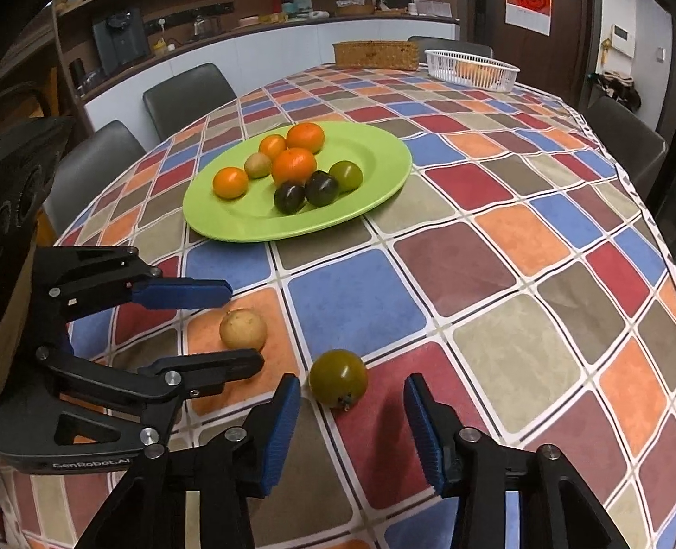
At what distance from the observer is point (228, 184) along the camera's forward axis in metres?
0.239

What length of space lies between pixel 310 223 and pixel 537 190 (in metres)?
0.233

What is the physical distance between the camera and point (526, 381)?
12.3cm

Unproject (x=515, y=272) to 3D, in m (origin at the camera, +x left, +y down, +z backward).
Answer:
(-0.123, -0.004, -0.172)

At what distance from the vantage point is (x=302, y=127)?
0.277 m

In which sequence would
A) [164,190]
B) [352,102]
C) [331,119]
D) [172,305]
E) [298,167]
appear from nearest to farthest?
[172,305]
[298,167]
[164,190]
[331,119]
[352,102]

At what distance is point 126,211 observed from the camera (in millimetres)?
311

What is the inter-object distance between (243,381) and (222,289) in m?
0.054

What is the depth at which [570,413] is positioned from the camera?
0.105 meters

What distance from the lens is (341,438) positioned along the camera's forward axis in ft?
0.394

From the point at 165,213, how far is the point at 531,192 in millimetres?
389

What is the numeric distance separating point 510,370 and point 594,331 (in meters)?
0.081

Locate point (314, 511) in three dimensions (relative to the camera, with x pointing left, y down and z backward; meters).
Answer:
(0.013, 0.107, -0.097)

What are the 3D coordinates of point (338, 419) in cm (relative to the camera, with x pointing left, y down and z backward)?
(0.0, 7.0, -12.6)

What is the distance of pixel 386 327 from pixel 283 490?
0.103 metres

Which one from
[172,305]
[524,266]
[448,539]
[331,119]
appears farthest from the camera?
[331,119]

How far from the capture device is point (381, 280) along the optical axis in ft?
0.585

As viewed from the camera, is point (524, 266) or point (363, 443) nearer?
point (363, 443)

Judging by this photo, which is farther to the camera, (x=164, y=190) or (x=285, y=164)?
(x=164, y=190)

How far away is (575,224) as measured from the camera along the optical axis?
0.656 feet

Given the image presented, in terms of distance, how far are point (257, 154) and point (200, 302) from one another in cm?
17.6

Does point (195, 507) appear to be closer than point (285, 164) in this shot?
Yes

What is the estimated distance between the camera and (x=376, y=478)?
0.345 ft
